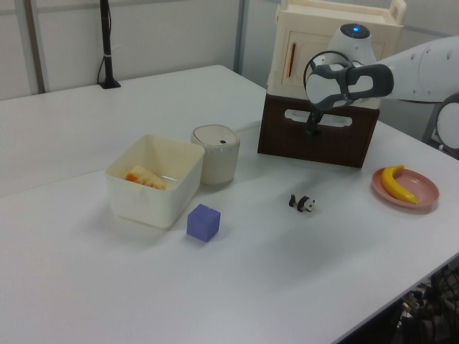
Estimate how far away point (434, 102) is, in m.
0.771
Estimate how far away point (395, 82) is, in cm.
79.0
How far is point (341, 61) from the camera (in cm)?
101.9
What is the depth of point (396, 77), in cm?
78.7
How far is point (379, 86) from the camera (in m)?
0.809
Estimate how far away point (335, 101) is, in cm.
94.6
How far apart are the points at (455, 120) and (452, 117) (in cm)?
0.8
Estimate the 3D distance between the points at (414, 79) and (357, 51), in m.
0.246
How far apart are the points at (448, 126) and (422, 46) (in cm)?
20.2
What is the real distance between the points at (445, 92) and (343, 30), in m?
0.339
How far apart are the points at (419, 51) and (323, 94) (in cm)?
23.2
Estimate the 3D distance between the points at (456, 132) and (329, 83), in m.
0.347
